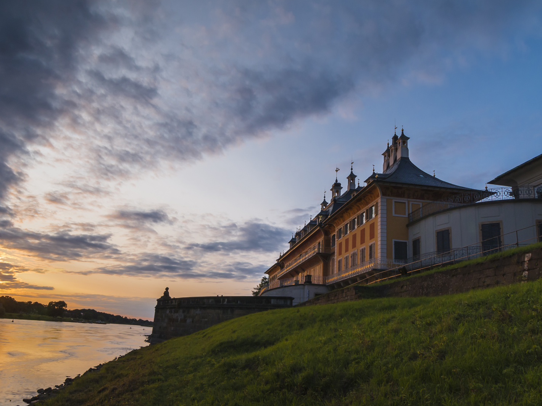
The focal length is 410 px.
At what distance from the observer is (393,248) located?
30.4 meters

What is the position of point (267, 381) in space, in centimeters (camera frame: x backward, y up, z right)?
(-1006, -437, -8)

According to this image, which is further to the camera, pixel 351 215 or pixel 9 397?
pixel 351 215

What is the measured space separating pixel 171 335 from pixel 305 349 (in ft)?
95.4

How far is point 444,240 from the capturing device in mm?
26685

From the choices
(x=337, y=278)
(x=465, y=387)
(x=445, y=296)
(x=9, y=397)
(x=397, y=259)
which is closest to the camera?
(x=465, y=387)

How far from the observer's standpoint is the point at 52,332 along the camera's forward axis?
73.5 meters

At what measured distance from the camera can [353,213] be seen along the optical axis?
37.4 metres

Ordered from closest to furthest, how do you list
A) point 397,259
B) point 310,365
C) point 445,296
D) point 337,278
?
point 310,365 < point 445,296 < point 397,259 < point 337,278

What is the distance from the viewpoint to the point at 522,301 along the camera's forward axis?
1036 centimetres

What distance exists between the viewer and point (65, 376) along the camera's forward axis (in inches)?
1019

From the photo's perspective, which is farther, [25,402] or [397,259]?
[397,259]

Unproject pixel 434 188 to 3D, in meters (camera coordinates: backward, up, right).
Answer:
(-31.36, 1.05, 12.24)

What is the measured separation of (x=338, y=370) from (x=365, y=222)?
25.8m

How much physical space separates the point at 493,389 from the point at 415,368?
1.58 meters

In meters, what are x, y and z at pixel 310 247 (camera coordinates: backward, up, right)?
(-51.83, -5.56, 4.92)

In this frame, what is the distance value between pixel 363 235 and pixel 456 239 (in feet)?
30.1

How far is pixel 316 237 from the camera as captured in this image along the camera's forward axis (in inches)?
1937

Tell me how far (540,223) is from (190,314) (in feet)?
89.2

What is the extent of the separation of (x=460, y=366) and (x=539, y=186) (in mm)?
22423

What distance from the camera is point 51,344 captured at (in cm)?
4881

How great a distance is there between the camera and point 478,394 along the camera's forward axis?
679cm

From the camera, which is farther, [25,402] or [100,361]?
[100,361]
